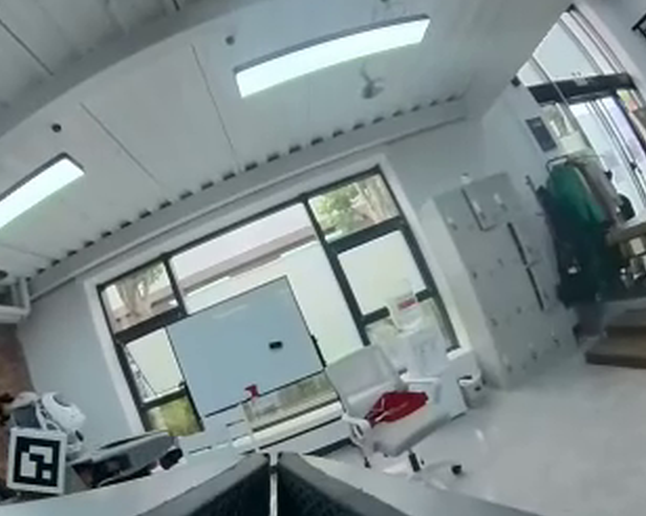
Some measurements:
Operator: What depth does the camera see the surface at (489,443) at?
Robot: That's 1799 mm.
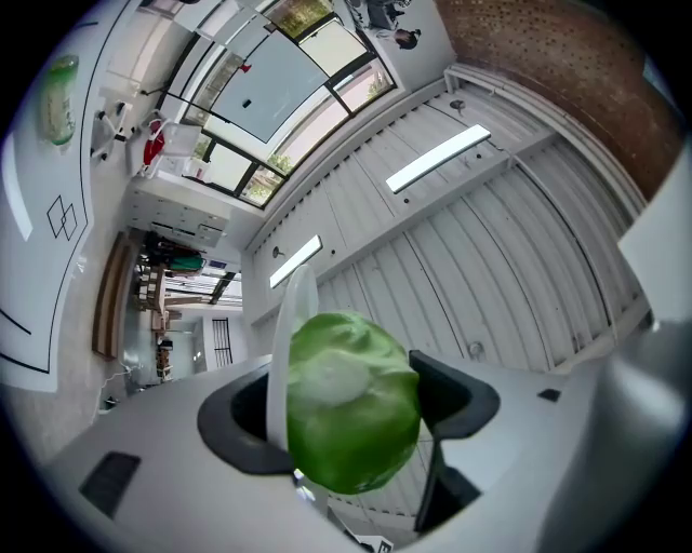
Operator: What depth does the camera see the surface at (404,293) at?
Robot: That's 1601 mm.
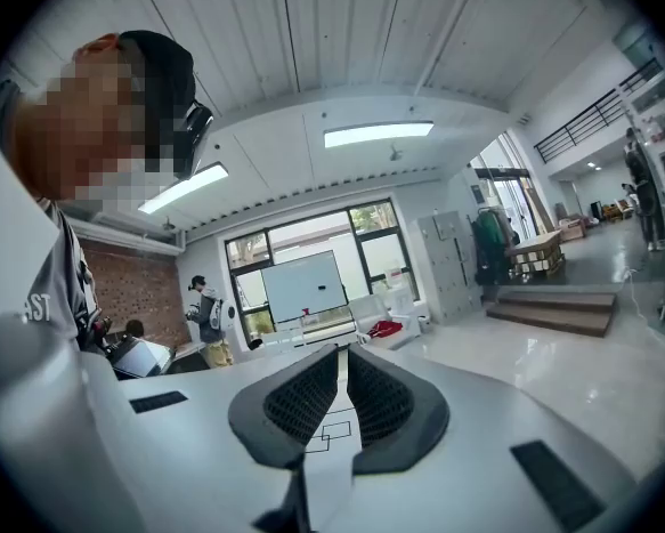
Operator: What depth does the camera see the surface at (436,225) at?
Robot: That's 2459 mm.
